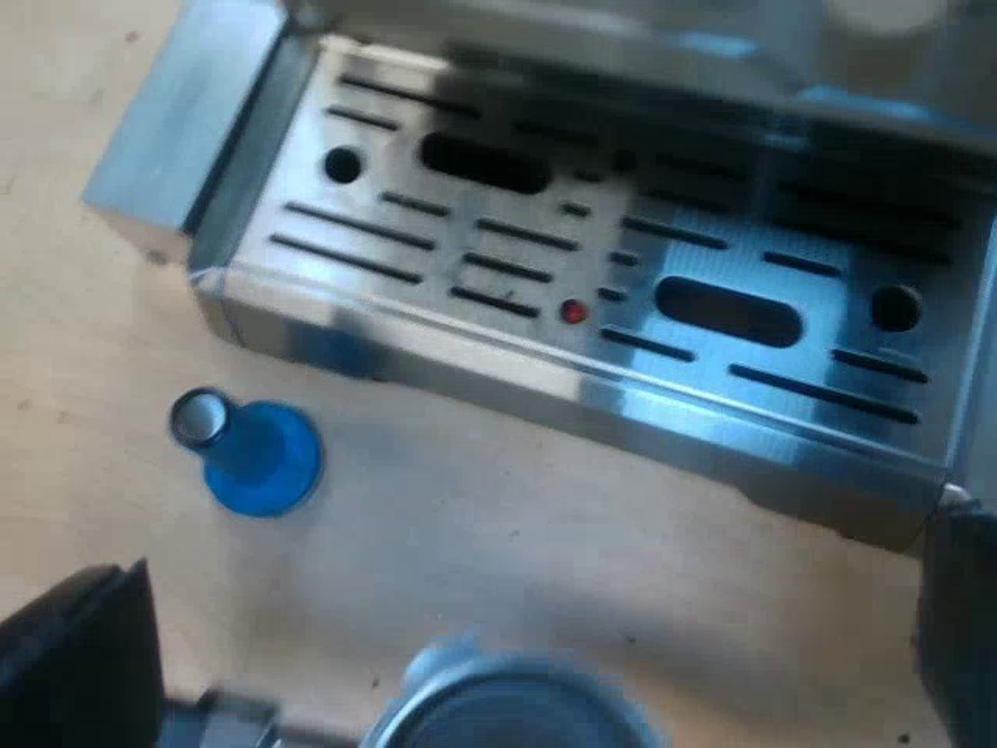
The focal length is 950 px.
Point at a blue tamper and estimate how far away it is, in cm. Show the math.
Location: (250, 452)
Edges: (231, 509), (255, 401)
Size in pixels = sqrt((255 - 231)^2 + (509 - 401)^2) = 111 px
Real size ≈ 4.6 cm
Distance from the camera = focal length * real size / size in pixels = 950 * 4.6 / 111 = 39.4 cm
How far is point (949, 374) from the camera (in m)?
0.329
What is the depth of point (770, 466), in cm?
33.7
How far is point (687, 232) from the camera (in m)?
0.364
